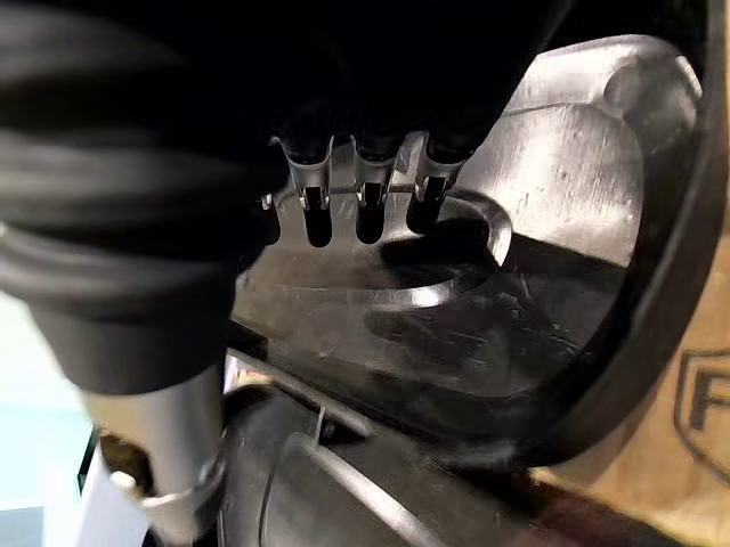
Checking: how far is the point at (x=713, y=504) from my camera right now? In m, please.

0.108 m

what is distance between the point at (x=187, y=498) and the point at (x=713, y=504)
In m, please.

0.155 m

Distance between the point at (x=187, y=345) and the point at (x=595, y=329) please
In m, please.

0.138 m

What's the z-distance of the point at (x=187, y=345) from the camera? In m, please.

0.068 m

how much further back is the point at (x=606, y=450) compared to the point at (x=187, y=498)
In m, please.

0.037 m

